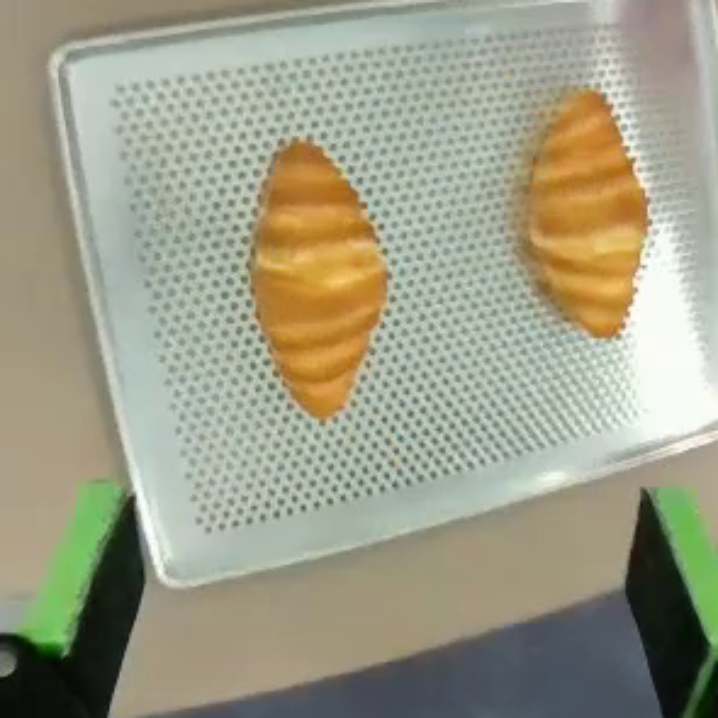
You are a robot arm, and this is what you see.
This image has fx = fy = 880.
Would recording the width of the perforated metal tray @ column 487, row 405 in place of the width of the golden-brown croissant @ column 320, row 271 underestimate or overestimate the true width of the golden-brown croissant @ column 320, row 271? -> Overestimate.
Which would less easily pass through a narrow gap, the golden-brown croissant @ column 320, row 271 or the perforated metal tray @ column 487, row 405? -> The perforated metal tray.
